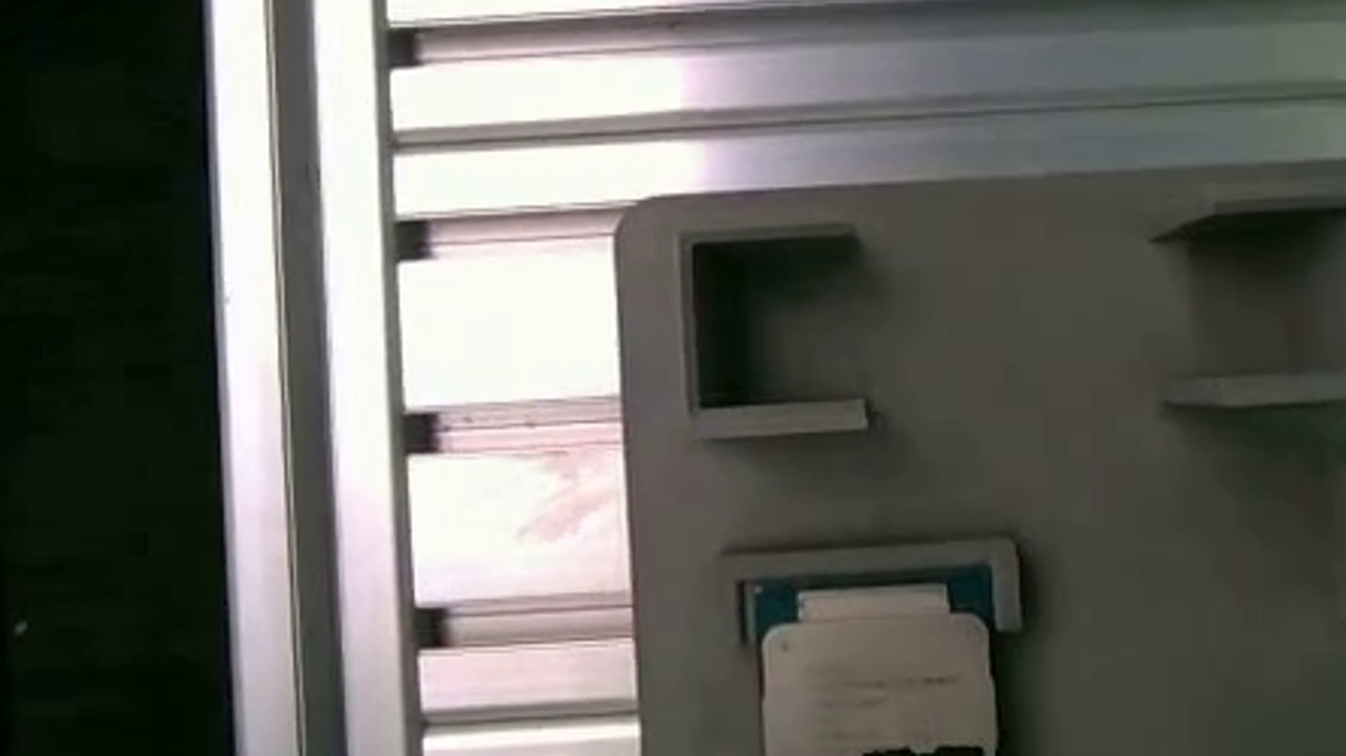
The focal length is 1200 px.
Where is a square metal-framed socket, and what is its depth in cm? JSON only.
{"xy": [1290, 270], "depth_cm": 23.7}
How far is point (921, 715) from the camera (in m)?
0.22
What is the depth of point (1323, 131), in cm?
25.1
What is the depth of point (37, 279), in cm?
106.3
